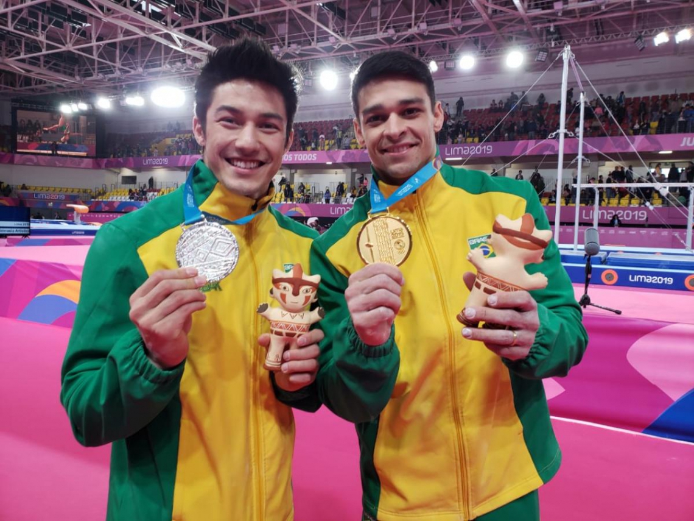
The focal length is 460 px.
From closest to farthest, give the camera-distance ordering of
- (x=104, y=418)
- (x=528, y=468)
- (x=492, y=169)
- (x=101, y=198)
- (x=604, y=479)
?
(x=104, y=418) → (x=528, y=468) → (x=604, y=479) → (x=492, y=169) → (x=101, y=198)

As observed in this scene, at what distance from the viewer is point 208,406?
106cm

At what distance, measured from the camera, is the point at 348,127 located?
19.3 meters

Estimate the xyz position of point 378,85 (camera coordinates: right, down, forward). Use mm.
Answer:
(87, -477, 1250)

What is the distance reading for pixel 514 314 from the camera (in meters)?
0.89

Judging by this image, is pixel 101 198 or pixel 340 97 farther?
pixel 101 198

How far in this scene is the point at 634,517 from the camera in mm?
1995

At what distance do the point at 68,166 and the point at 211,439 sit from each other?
27.4m

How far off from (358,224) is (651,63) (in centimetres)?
1821

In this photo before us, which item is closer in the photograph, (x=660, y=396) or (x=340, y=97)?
(x=660, y=396)

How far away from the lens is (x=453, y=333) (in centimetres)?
114

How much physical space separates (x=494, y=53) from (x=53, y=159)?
70.1 ft

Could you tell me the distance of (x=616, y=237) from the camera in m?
12.4

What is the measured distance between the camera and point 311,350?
102cm

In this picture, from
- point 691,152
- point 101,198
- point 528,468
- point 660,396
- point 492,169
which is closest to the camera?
point 528,468

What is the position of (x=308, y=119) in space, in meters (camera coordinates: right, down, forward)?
(-1.77, -6.54, 21.38)

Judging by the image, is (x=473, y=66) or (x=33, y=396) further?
(x=473, y=66)

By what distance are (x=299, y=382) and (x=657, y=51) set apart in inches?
730

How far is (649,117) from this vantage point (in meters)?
14.2

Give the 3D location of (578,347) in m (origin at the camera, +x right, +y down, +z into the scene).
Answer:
(0.56, 0.21, 1.12)

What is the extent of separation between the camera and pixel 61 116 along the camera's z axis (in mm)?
23297

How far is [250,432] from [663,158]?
58.7 feet

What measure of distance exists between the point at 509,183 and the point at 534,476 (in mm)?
772
